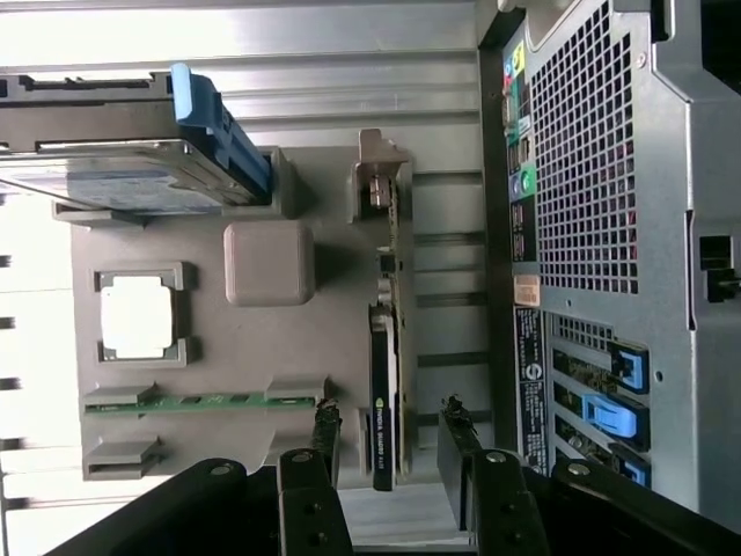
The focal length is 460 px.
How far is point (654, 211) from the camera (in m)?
0.149
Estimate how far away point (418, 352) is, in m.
0.302
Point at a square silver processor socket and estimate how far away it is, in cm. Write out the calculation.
Location: (269, 255)
Edges: (225, 264), (314, 264)
Apparent size = 314 − 225 = 89 px
Physical size ≈ 3.0 cm
Distance = focal length × physical size ÷ apparent size = 460 × 3.0 ÷ 89 = 15.5 cm
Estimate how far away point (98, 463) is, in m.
0.272
